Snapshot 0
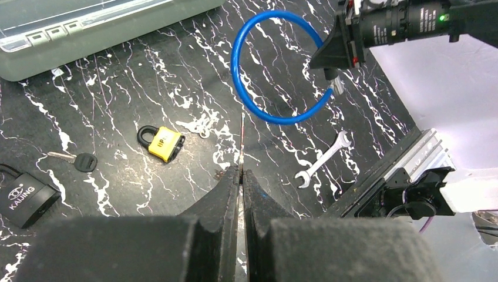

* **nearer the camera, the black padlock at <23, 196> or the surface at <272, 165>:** the black padlock at <23, 196>
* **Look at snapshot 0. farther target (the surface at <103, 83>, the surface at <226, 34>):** the surface at <226, 34>
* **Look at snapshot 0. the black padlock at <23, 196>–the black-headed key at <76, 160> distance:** 0.074 m
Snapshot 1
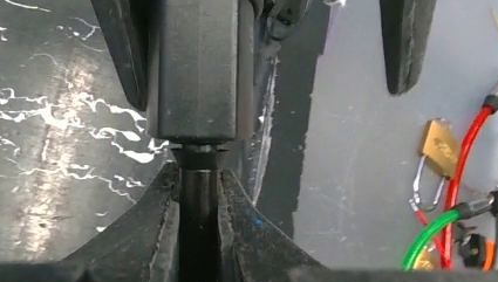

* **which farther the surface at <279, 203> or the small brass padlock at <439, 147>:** the small brass padlock at <439, 147>
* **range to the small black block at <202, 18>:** 0.101 m
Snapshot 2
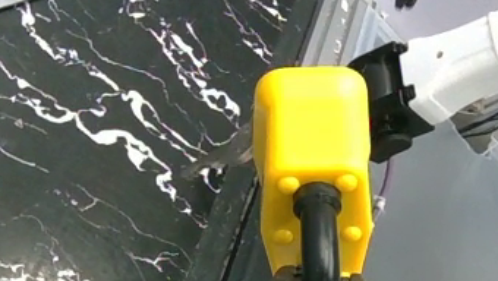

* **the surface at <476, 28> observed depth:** 0.515 m
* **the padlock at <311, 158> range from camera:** 0.136 m
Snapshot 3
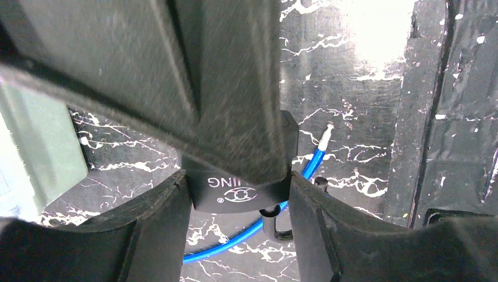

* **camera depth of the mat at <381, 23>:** 0.251 m
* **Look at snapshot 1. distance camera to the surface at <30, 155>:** 0.372 m
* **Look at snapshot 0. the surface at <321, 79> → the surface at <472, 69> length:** 0.337 m
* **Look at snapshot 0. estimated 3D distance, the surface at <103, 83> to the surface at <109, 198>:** 0.182 m
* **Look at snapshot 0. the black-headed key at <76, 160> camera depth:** 0.363 m
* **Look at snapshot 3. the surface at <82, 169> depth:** 0.404 m
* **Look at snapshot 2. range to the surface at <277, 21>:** 0.713 m
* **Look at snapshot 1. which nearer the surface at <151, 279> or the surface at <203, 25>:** the surface at <151, 279>
